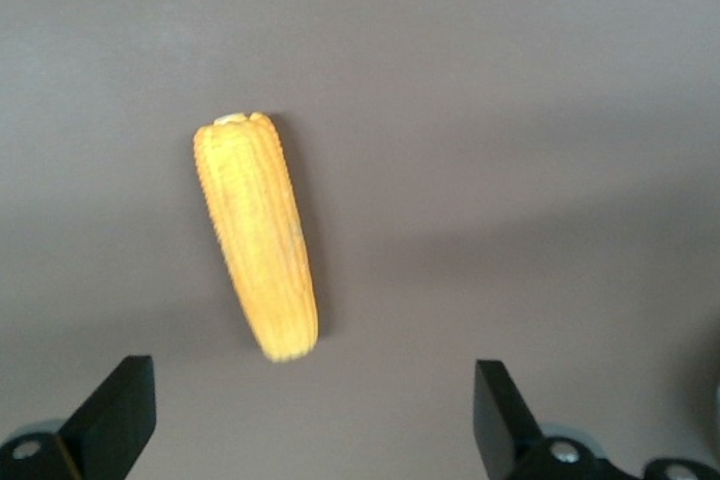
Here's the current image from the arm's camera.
sideways and vertical correction to aim the gripper at the corn? Give it in mm. No need to be exact.
left by 45; up by 5
How far forward, along the gripper's axis, is the corn from the tips of the jaws? Give it in mm. No need to be exact. Number only.
158
